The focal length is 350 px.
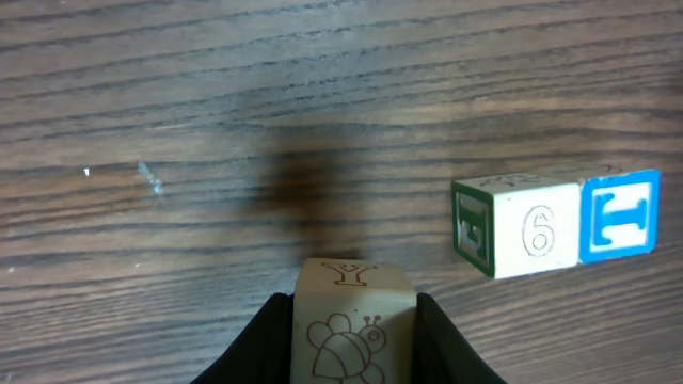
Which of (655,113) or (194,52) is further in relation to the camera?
(655,113)

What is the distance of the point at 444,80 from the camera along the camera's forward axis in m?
0.131

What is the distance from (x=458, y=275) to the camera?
14.6 centimetres

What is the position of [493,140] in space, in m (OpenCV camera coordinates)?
(0.060, -0.021, 0.138)

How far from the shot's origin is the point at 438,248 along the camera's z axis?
14.2 cm

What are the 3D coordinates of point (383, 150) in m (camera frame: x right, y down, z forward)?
(0.016, -0.016, 0.132)

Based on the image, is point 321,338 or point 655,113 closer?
point 321,338

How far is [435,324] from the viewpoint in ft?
0.253

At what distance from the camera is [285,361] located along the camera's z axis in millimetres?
80

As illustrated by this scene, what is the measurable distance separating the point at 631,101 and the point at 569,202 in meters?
0.070

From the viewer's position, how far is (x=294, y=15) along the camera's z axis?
12.0cm

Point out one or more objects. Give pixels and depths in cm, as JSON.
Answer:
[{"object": "green-edged cube", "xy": [523, 228], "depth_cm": 11.2}, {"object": "wooden cube", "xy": [351, 302], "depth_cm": 8.2}, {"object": "blue-lettered cube", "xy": [621, 217], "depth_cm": 11.6}]

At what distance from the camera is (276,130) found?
0.411 ft

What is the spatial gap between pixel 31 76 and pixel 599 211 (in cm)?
19.2

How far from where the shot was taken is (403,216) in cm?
13.8

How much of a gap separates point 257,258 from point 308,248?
0.065 ft

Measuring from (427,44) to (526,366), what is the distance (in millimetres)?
149

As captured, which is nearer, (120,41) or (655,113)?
(120,41)
